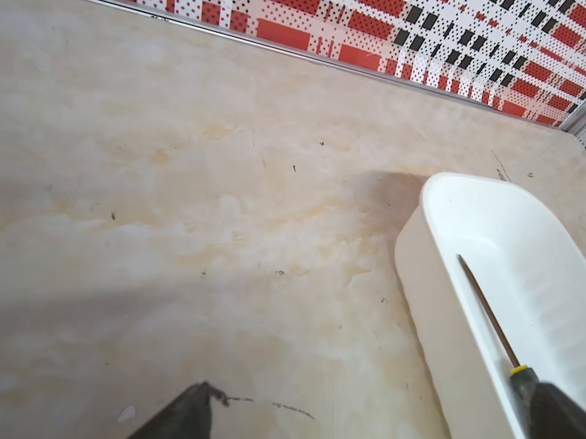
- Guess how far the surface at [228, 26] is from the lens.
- 43.1 centimetres.
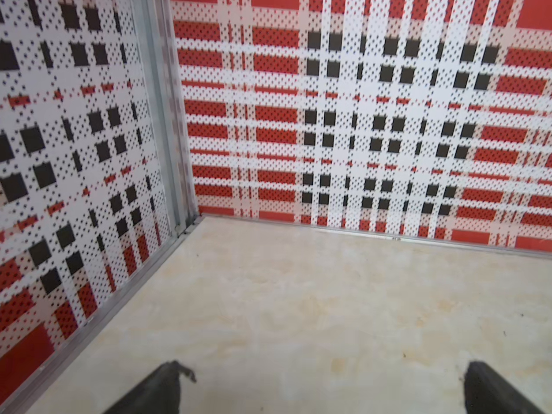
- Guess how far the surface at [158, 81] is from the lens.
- 47.6 centimetres.
